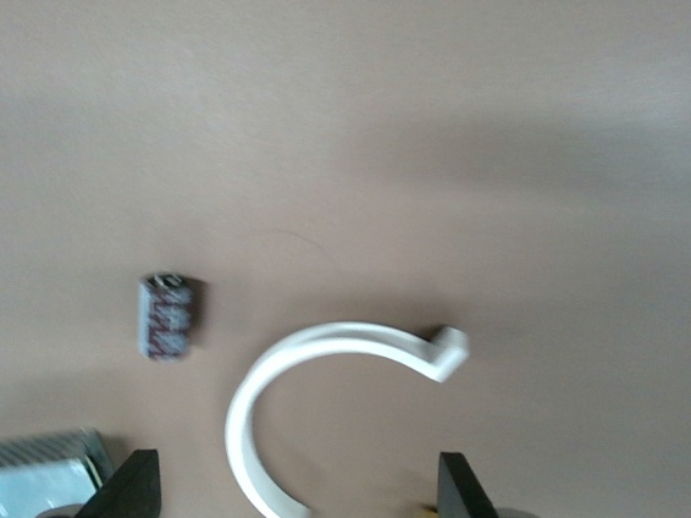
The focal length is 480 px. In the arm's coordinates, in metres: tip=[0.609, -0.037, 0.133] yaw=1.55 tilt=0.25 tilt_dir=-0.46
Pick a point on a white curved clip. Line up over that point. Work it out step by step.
White curved clip: at (435, 359)
Spot straight below the gripper: (331, 346)
Offset right in the picture ~ 0.059 m
Offset up in the picture ~ -0.009 m
Picture right, in the arm's axes = (cos(yaw), sin(yaw)) = (cos(1.55), sin(1.55)) = (0.021, 1.000)
Picture up, in the arm's axes = (-sin(yaw), cos(yaw)) = (-1.000, 0.021)
Move = offset right * picture right + offset up * picture up = 0.059 * (0.021, 1.000) + (-0.009) * (-1.000, 0.021) = (0.010, 0.059) m
New position = tip + move = (0.609, -0.037) + (0.010, 0.059) = (0.619, 0.022) m
Length of the move = sqrt(0.010**2 + 0.059**2) = 0.060 m
Lined up before the move (within 0.02 m)? 0.060 >= 0.02, so no
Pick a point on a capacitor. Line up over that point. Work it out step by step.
Capacitor: at (166, 292)
Spot straight below the gripper: (331, 346)
Offset right in the picture ~ -0.094 m
Offset up in the picture ~ 0.031 m
Picture right, in the arm's axes = (cos(yaw), sin(yaw)) = (cos(1.55), sin(1.55)) = (0.021, 1.000)
Picture up, in the arm's axes = (-sin(yaw), cos(yaw)) = (-1.000, 0.021)
Move = offset right * picture right + offset up * picture up = -0.094 * (0.021, 1.000) + 0.031 * (-1.000, 0.021) = (-0.033, -0.093) m
New position = tip + move = (0.609, -0.037) + (-0.033, -0.093) = (0.576, -0.130) m
Length of the move = sqrt((-0.033)**2 + (-0.093)**2) = 0.099 m
Lined up before the move (within 0.02 m)? 0.099 >= 0.02, so no
